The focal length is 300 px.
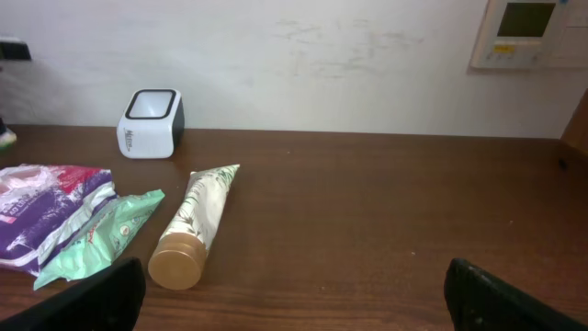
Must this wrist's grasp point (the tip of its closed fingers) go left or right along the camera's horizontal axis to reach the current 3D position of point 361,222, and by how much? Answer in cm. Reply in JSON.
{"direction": "right", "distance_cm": 9.0}

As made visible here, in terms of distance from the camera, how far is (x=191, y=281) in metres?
0.28

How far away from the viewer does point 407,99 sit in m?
0.60

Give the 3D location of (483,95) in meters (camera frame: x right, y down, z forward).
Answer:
(0.384, -0.138, 0.591)

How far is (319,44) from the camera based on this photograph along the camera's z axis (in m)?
0.55

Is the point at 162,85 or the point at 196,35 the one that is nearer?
the point at 196,35

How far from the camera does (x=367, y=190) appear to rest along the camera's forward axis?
0.45 meters

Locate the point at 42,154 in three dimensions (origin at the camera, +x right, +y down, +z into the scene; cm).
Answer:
(-43.1, -1.6, 51.1)

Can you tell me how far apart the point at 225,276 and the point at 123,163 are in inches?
12.32

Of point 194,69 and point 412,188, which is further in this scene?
point 194,69

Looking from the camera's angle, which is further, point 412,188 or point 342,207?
point 412,188

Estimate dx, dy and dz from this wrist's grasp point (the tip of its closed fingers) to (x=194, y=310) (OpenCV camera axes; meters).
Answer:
(-0.087, 0.097, 0.172)

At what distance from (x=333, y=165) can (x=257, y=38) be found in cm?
27.0

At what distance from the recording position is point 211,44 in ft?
1.81

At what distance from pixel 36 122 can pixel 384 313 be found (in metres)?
0.76

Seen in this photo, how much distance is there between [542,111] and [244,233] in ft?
2.14

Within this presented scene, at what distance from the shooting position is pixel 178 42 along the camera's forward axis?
0.55m

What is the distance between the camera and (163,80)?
58.5 cm

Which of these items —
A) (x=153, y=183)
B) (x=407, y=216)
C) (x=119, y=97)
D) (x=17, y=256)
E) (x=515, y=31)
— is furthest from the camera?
(x=119, y=97)

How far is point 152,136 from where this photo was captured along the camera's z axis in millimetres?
489

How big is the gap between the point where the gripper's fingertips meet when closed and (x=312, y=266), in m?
0.23

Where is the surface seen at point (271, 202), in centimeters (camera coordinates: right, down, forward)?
(-2.7, 5.3, 41.2)

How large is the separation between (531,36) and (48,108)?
95.0cm

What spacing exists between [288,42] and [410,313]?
1.533 feet

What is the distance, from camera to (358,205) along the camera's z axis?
0.41 metres

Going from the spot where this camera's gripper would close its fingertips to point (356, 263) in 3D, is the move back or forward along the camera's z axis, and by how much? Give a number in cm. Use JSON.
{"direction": "forward", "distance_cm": 22.5}

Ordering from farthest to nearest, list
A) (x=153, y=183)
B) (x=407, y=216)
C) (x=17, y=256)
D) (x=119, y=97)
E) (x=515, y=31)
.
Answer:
(x=119, y=97) > (x=515, y=31) > (x=153, y=183) > (x=407, y=216) > (x=17, y=256)
